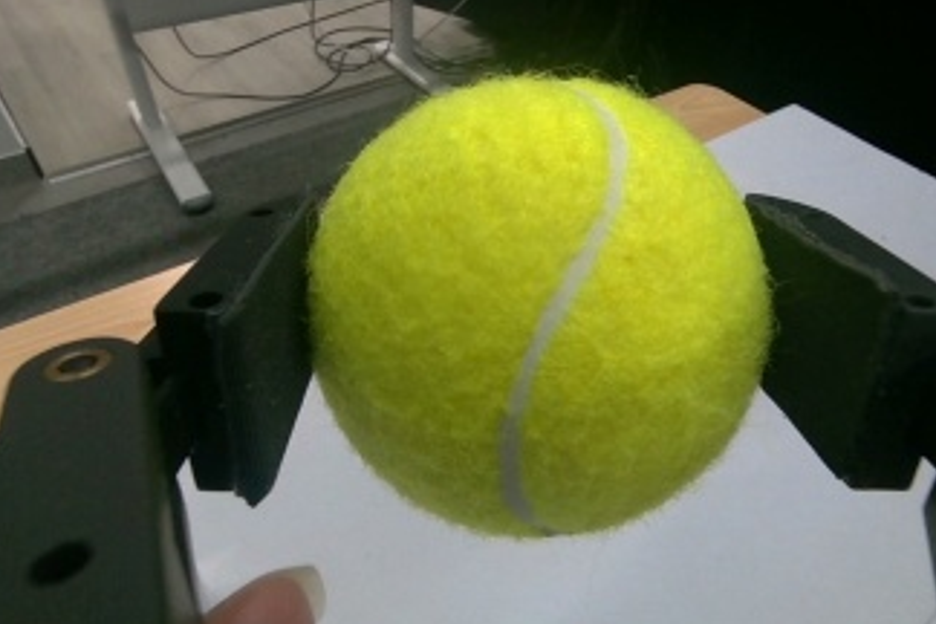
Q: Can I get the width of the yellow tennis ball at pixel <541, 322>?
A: 6.8cm.
